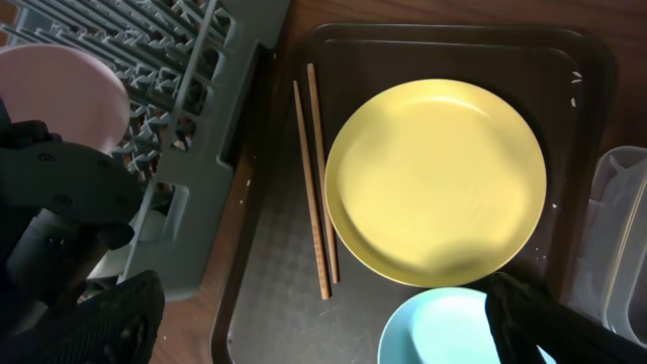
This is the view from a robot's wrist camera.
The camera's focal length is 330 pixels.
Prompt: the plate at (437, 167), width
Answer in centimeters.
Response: 18.8 centimeters

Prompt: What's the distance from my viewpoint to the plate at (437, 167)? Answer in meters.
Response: 0.305 meters

